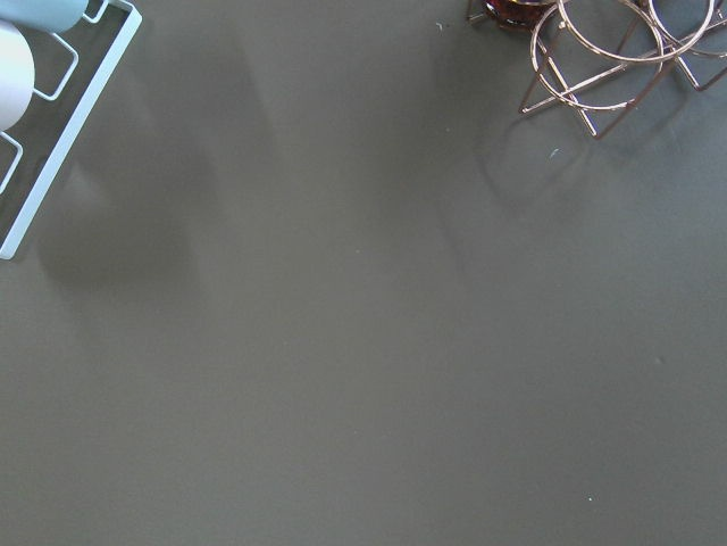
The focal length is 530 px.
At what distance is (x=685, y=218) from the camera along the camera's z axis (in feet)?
1.278

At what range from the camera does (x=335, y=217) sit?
40.0 cm

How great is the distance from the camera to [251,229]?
401mm

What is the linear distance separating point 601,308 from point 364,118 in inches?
8.94

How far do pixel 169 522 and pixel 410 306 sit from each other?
0.751ft

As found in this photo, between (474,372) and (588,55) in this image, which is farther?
(588,55)

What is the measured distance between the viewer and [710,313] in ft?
1.242

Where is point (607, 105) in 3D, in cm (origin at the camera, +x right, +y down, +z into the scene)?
(18.6, -13.1, 40.5)

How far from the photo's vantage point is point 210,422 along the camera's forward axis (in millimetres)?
381

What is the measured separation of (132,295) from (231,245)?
83 millimetres

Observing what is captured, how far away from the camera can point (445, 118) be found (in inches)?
16.08

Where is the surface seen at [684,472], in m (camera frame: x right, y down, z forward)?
(0.221, 0.136, 0.363)

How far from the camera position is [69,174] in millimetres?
414

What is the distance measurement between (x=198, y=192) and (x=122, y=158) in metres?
0.068

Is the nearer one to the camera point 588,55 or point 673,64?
point 673,64

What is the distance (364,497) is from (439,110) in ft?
0.956

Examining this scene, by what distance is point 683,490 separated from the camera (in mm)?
362

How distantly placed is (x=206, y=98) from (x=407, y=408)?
0.937 ft

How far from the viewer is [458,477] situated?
369 millimetres

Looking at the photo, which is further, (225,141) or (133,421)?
(225,141)

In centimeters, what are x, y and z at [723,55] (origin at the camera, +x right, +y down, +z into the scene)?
(27.6, -17.0, 40.3)
